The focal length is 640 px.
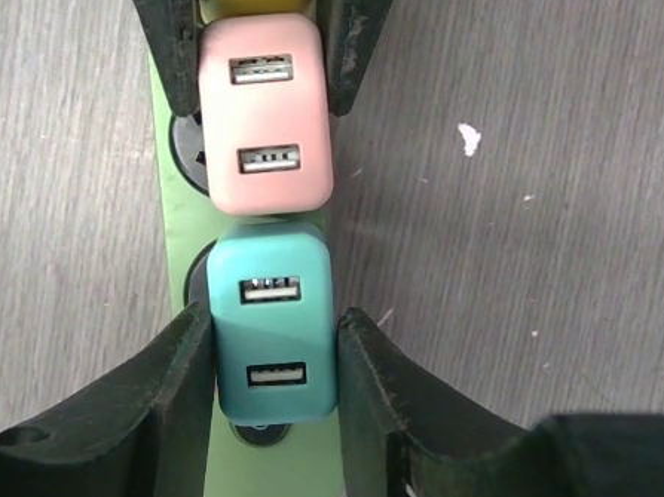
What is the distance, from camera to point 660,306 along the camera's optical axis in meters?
0.22

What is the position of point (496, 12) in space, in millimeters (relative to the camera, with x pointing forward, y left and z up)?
(205, -52, 74)

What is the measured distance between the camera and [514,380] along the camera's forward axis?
21.8 centimetres

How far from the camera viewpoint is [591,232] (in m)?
0.21

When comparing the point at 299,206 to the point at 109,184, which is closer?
the point at 299,206

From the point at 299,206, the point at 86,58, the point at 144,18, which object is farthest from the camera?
the point at 86,58

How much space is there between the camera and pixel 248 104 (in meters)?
0.13

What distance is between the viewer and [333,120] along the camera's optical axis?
205mm

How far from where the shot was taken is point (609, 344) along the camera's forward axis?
0.22m

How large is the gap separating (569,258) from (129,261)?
14.3cm

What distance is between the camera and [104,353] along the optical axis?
207 millimetres

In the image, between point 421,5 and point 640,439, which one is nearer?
point 640,439

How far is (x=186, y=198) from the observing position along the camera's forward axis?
173 millimetres

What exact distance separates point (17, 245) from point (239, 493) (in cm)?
10.6

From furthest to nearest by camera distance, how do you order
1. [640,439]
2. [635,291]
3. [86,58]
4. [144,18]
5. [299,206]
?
[635,291] > [86,58] > [299,206] > [144,18] > [640,439]

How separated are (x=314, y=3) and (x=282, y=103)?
2.3 centimetres

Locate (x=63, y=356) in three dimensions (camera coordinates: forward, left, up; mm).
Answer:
(206, 89, -36)

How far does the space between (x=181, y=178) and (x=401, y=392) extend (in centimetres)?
10.2

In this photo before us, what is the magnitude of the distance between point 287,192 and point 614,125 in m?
0.13

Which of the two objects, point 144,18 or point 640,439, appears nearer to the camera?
point 640,439

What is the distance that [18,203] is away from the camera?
0.656ft

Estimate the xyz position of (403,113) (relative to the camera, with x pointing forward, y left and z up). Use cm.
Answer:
(20.6, -2.2, 4.3)
